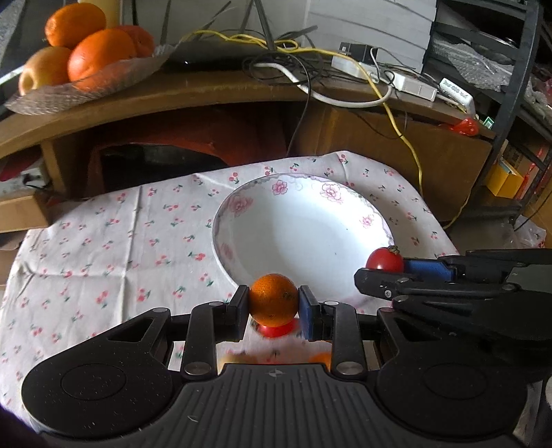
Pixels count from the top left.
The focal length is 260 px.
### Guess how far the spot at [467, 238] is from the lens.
About 718 millimetres.

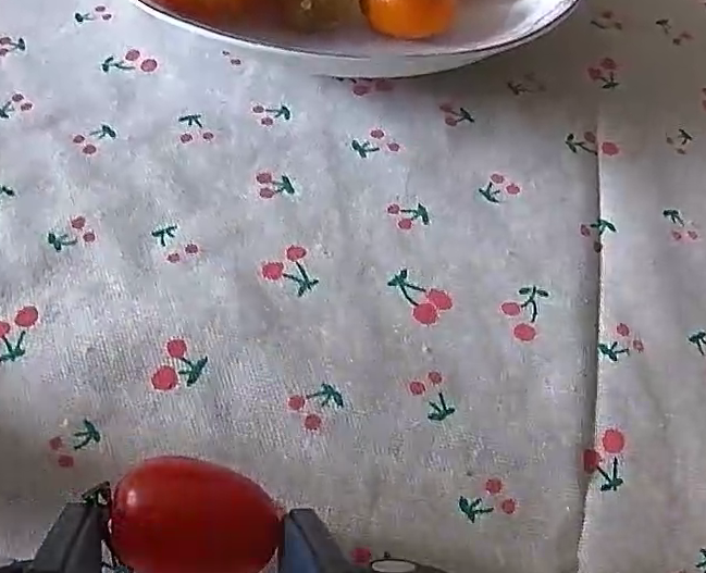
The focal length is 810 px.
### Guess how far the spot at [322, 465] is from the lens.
About 191 millimetres.

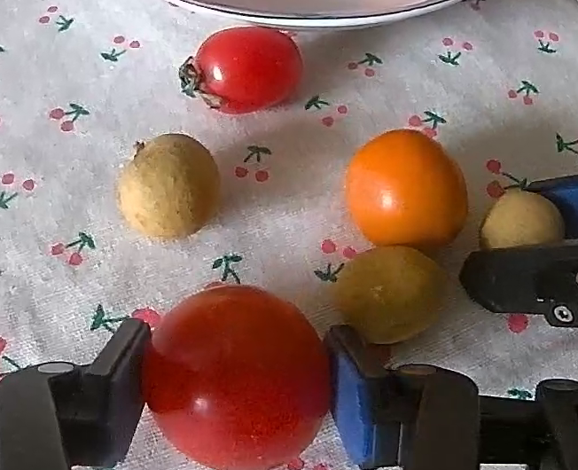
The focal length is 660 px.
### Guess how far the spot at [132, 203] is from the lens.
About 170 millimetres.

